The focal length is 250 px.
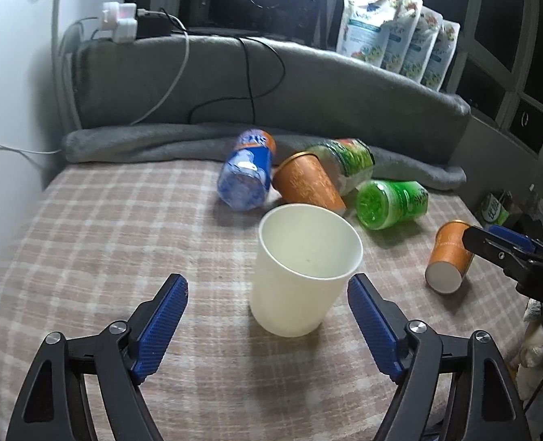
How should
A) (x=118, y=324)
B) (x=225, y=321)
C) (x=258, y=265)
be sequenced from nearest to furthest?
(x=118, y=324) → (x=258, y=265) → (x=225, y=321)

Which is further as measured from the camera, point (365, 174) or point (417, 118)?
point (417, 118)

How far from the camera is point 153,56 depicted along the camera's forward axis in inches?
11.77

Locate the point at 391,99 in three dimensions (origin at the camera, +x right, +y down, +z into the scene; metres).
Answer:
(0.227, -0.225, 0.390)

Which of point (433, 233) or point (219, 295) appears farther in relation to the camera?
point (433, 233)

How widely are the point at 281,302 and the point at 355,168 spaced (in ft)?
0.75

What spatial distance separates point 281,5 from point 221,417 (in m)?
1.30

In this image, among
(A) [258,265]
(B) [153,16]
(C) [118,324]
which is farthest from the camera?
(B) [153,16]

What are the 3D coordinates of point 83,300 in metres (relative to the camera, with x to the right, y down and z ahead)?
(-0.183, 0.080, 0.184)

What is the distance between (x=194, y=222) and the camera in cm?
29.1

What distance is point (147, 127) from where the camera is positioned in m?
0.35

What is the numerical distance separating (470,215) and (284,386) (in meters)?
0.52

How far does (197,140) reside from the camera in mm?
381

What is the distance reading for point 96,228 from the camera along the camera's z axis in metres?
0.25

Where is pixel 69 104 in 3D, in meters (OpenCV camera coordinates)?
(-0.375, -0.210, 0.309)

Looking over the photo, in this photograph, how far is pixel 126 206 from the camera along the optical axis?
0.938 feet

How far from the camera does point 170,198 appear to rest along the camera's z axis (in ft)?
1.03

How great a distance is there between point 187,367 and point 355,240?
0.17m

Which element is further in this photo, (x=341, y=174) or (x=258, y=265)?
(x=341, y=174)

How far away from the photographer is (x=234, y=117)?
1.292 ft

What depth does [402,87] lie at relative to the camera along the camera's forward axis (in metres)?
0.37

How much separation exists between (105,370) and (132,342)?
0.02 m

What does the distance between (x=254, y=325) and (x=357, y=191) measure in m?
0.29
